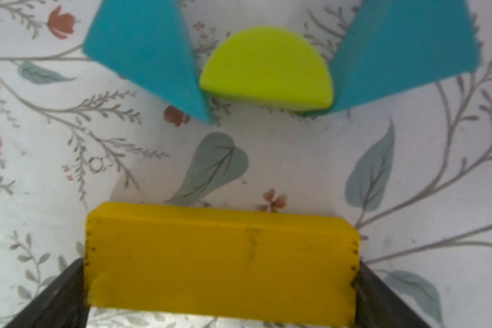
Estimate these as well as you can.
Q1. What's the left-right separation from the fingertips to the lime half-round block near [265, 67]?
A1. 1.2 centimeters to the right

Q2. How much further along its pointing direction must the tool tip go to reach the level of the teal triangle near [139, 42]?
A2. 1.1 centimeters

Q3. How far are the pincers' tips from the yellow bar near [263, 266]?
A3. 2.0 centimeters

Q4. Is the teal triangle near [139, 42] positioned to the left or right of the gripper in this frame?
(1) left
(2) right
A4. 1

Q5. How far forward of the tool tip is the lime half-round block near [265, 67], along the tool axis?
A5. 0.6 centimeters

